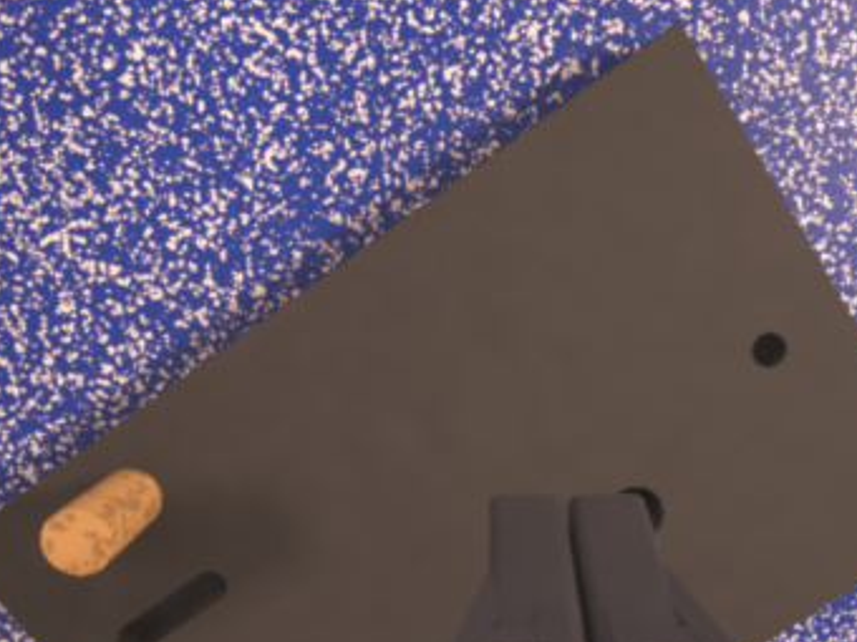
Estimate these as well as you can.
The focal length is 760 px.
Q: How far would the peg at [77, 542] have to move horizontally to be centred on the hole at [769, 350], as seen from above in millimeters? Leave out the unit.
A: 140
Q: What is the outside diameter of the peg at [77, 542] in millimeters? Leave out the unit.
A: 13
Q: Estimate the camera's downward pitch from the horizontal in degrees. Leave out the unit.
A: 83
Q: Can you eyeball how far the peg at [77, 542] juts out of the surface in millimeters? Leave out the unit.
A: 24
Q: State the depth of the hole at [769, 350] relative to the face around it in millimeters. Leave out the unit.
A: 6
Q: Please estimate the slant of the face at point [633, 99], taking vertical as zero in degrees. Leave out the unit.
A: 90
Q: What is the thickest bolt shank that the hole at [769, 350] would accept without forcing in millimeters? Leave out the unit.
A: 8
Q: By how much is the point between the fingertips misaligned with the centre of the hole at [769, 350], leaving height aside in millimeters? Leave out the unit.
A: 56
